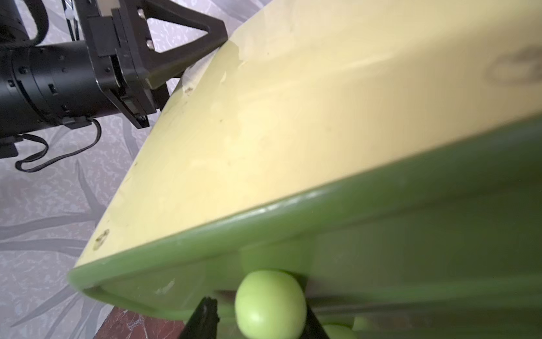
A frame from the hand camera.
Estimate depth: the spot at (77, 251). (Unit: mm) Maybe 425 millimetres.
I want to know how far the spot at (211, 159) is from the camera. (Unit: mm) Maybe 80 millimetres.
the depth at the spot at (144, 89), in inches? Somewhere near 6 inches.
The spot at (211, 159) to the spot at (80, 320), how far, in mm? approx 602 millimetres
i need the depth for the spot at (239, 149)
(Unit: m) 0.07 metres from the camera.
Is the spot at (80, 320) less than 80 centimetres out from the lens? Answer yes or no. Yes
